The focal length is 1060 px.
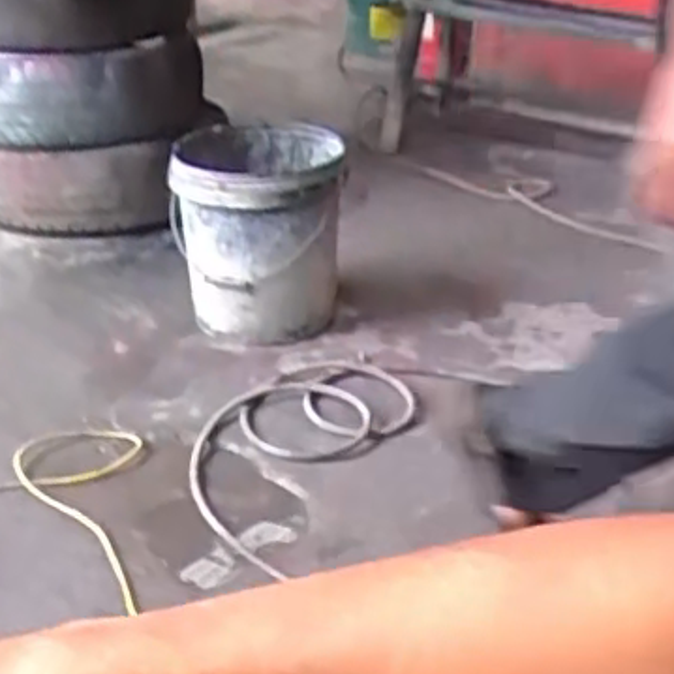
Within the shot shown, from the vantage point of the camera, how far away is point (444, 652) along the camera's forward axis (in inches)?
12.95

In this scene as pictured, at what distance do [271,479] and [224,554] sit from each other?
175 mm

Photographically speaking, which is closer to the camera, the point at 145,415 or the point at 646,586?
the point at 646,586

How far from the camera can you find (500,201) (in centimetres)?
233.5

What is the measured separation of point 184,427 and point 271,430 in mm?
131

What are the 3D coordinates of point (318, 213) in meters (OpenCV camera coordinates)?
(-0.029, -0.187, 1.607)

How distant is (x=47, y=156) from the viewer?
1.990 metres

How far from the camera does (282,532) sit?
4.315ft

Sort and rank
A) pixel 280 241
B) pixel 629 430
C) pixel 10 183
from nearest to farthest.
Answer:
pixel 629 430, pixel 280 241, pixel 10 183

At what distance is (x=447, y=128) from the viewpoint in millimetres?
2619

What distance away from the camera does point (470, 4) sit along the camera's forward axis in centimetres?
253.4

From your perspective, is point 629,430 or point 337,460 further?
point 337,460

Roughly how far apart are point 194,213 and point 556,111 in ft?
3.742

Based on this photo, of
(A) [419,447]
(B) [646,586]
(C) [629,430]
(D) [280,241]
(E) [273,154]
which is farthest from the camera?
(E) [273,154]

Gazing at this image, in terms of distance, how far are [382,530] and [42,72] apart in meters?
1.128

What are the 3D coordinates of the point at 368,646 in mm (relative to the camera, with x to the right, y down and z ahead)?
(10, 98, 331)

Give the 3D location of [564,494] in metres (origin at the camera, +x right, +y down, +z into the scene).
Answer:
(0.260, 0.181, 1.225)

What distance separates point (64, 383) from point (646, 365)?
3.088 feet

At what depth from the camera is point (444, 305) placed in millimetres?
2018

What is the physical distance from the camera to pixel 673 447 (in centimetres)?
108.3

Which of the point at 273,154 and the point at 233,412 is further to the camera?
the point at 273,154

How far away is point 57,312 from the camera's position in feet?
6.034

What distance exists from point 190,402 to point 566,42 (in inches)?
49.90
